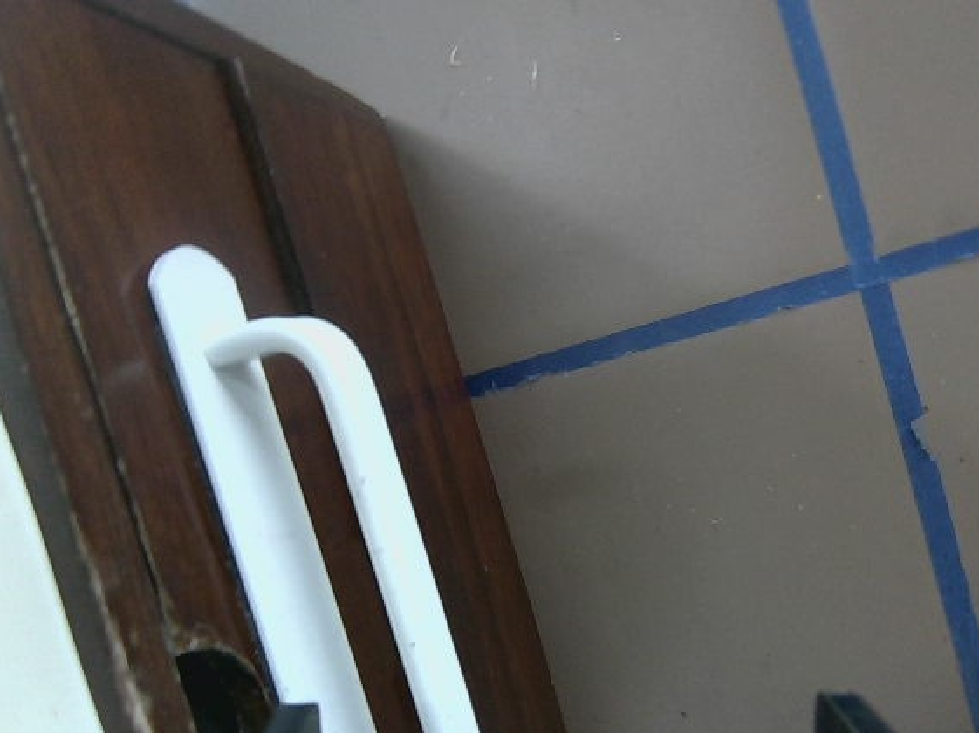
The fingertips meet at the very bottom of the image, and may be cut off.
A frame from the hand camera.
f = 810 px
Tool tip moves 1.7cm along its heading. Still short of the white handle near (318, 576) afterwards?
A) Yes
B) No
A)
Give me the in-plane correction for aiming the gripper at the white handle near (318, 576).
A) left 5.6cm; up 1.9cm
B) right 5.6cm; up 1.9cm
A)
